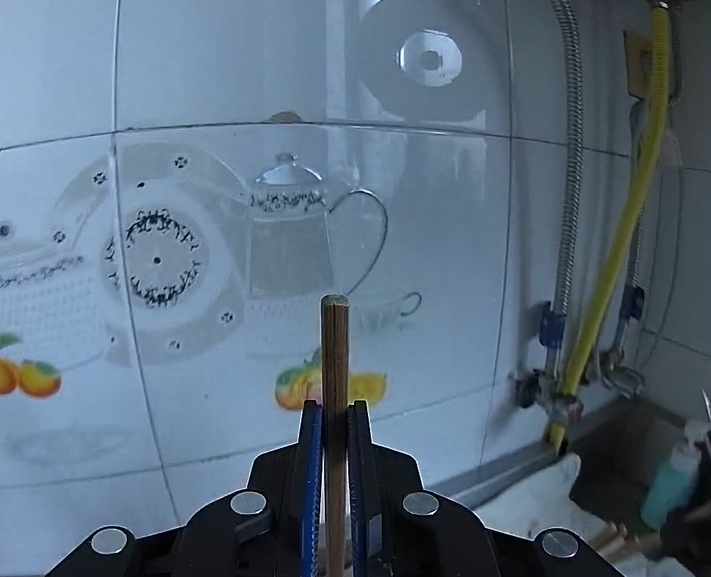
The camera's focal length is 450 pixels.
Check which of the spot at pixel [306, 95] and the spot at pixel [50, 271] is farther from the camera. The spot at pixel [306, 95].
Which is the more distant of the spot at pixel [410, 31] and the spot at pixel [19, 410]? The spot at pixel [410, 31].
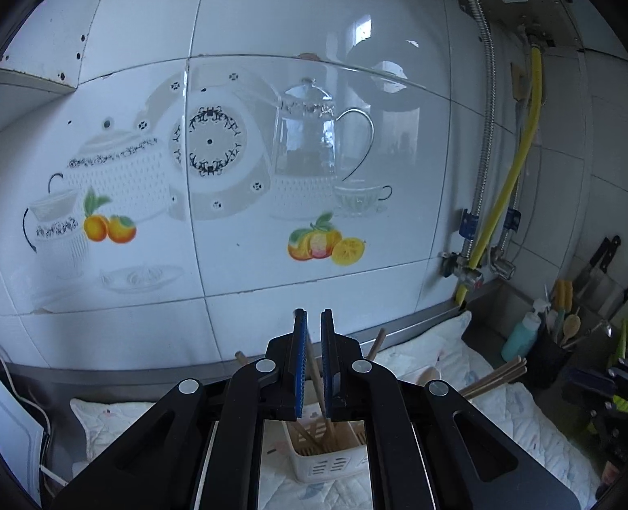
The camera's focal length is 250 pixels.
Check which of the spot at pixel [248, 170] and the spot at pixel [314, 249] is farther from the camera. The spot at pixel [314, 249].
Which is the more distant of the spot at pixel [273, 280] and the spot at pixel [148, 258]? The spot at pixel [273, 280].
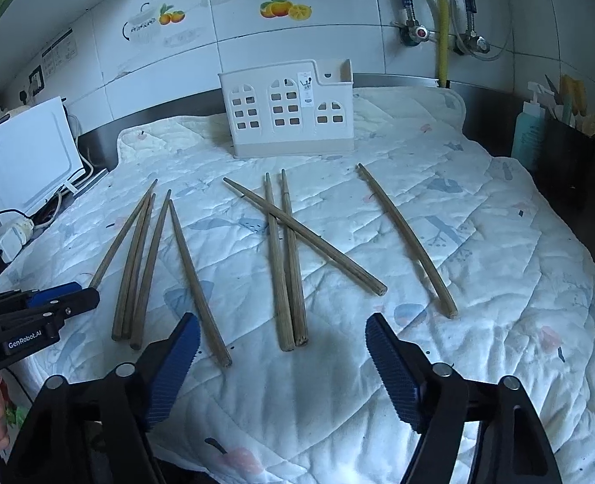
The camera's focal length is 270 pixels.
Check which of the spot at pixel [98, 127] and the spot at pixel [121, 287] is farther from the camera. The spot at pixel [98, 127].
Which is the more distant of the spot at pixel [455, 354] and the spot at pixel [397, 202]? The spot at pixel [397, 202].
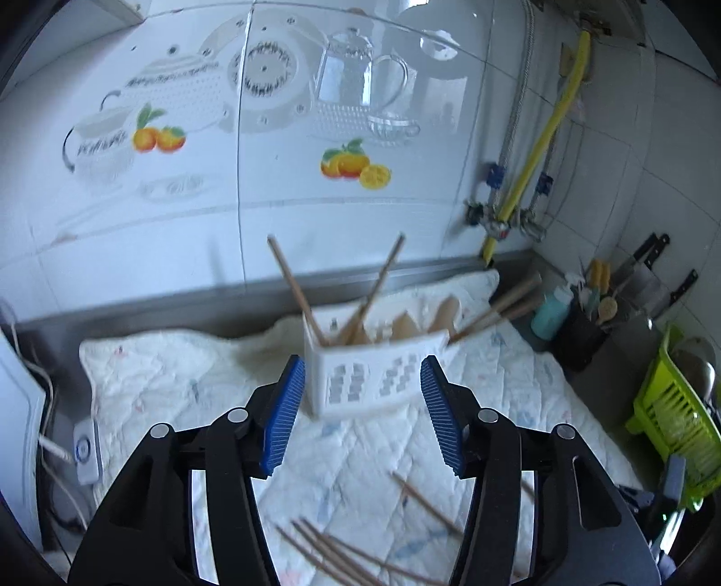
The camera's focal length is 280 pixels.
Check which of the spot at pixel [171, 372] and the spot at pixel [130, 244] is farther from the camera. The spot at pixel [171, 372].
Which is the more distant of the spot at pixel [255, 69] and the spot at pixel [348, 91]? The spot at pixel [348, 91].
